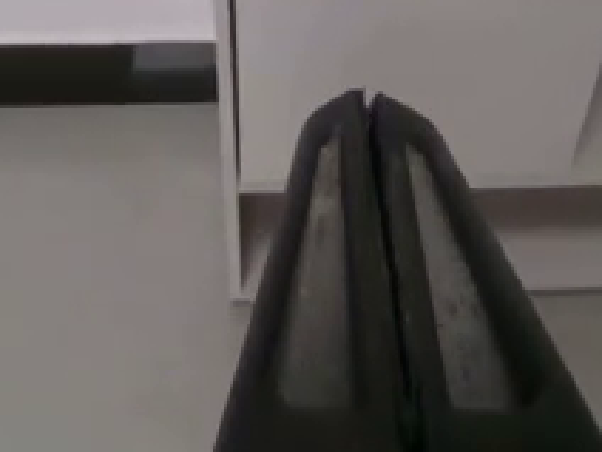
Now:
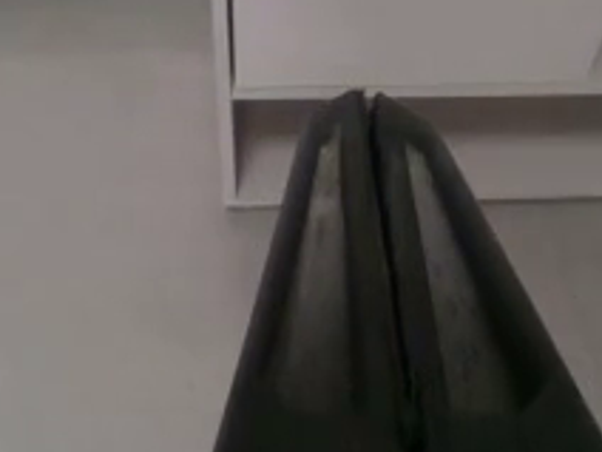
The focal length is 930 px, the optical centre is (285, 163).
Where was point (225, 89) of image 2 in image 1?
[231, 183]
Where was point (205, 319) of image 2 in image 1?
[212, 408]
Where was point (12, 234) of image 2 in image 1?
[27, 328]
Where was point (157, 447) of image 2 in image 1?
out of view
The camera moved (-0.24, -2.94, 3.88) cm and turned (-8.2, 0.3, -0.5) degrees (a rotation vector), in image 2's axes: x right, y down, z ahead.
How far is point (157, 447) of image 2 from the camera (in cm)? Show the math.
Same point in image 1: out of view, so can't triangulate
Estimated depth ≈ 59.8 cm
